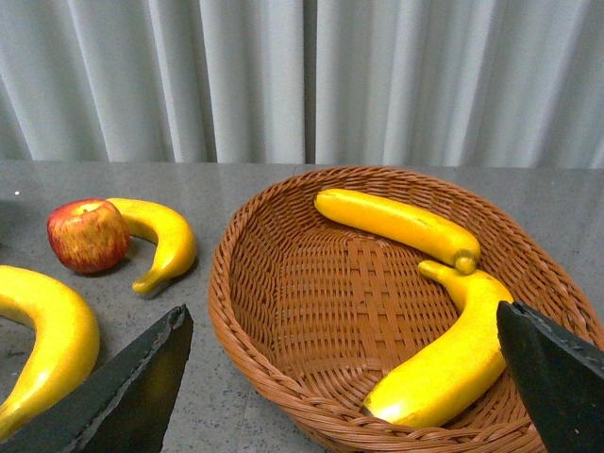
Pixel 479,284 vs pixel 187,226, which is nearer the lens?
Pixel 479,284 is nearer.
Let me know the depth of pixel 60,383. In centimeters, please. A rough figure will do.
It's 23 centimeters away.
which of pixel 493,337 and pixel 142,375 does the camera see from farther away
Pixel 493,337 sits farther back.
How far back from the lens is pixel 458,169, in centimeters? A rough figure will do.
Somewhere near 64 centimeters.
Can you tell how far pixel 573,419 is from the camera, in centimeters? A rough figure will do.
7 centimeters from the camera.
